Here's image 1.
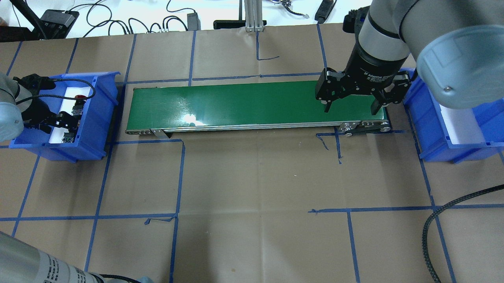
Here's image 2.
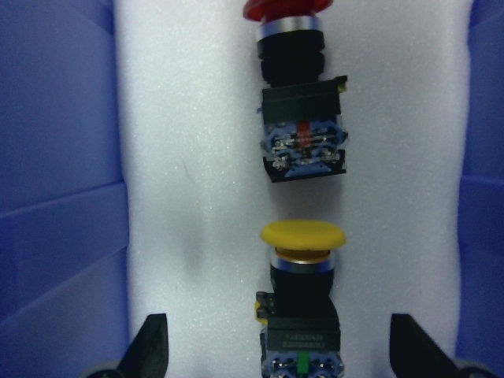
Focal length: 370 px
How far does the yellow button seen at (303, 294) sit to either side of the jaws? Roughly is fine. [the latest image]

10 millimeters right

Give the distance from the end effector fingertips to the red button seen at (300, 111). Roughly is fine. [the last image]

91 millimeters

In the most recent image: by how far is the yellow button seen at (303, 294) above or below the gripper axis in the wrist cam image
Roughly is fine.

10 millimeters up

